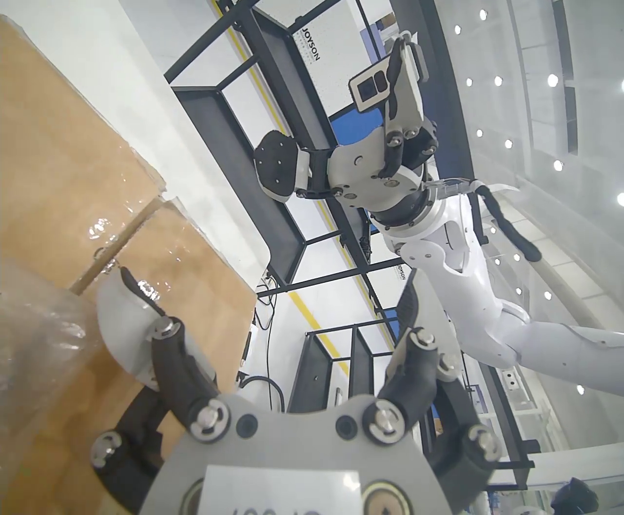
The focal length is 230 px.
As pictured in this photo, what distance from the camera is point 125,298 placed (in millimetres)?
85

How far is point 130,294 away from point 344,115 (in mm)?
2836

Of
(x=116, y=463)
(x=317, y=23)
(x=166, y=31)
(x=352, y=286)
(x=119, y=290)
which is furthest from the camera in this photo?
(x=352, y=286)

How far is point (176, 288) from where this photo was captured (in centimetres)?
14.7

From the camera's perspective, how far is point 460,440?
62 millimetres

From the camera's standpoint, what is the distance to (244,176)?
923 mm

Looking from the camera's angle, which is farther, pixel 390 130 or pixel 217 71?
pixel 217 71

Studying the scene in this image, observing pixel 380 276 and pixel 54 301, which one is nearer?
pixel 54 301

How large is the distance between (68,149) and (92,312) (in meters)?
0.084

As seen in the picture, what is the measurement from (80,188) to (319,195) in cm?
16.7

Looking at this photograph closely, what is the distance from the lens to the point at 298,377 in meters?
1.486

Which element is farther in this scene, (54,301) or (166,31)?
(166,31)

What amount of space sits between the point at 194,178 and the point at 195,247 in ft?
1.022

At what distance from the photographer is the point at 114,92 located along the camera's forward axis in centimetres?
31.5

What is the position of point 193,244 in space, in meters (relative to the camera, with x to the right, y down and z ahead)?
(-0.075, -0.012, 0.167)

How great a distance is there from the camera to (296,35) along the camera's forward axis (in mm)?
2058

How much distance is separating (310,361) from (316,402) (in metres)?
0.265

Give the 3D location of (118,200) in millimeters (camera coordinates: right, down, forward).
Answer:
(-101, -35, 127)

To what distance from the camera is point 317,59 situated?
215.3cm

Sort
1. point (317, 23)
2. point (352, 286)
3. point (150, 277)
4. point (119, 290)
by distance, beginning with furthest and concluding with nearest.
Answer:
point (352, 286)
point (317, 23)
point (150, 277)
point (119, 290)

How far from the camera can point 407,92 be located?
11.9 cm

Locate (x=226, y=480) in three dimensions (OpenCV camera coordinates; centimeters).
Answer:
(-1.5, 4.6, 4.6)

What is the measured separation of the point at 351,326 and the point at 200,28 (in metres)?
2.582
